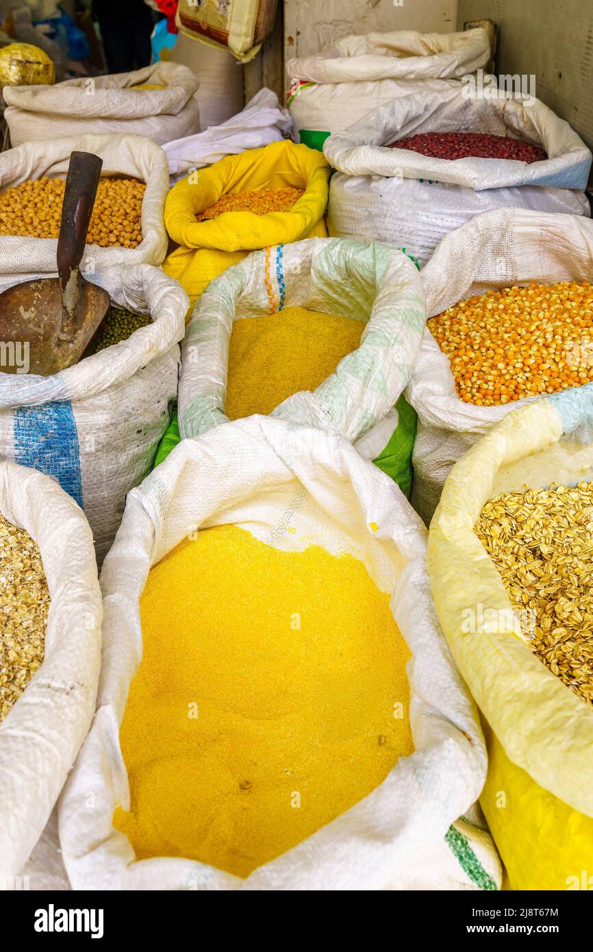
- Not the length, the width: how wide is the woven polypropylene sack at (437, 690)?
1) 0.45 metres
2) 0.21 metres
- 1) 0.45 metres
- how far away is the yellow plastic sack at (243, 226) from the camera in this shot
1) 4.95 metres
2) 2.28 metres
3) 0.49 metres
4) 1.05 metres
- 2) 2.28 metres
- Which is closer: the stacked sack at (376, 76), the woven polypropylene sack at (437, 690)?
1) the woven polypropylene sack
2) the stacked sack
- 1) the woven polypropylene sack
